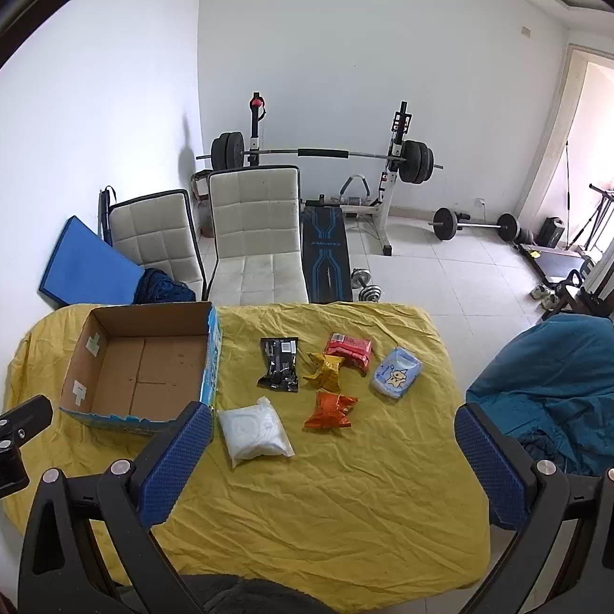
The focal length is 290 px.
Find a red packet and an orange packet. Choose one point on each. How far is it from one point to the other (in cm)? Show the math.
Red packet: at (350, 351), depth ≈ 60.1 cm
Orange packet: at (331, 410), depth ≈ 49.6 cm
Difference across the image ≈ 10.2 cm
Depth difference = 60.1 - 49.6 = 10.5 cm
Distance = √(difference across the image² + depth difference²) = √(10.2² + 10.5²) = 14.6 cm
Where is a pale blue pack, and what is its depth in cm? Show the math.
Position in the image: (396, 373)
Edge pixels: (381, 362), (411, 385)
Apparent size = √((411 - 381)² + (385 - 362)²) = 38 px
Actual size ≈ 7.5 cm
Depth = focal length · actual size / apparent size = 290 · 7.5 / 38 = 57.2 cm
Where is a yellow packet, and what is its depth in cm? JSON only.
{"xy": [325, 371], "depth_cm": 55.1}
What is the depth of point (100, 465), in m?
0.387
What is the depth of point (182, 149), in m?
1.480
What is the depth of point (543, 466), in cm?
6.8
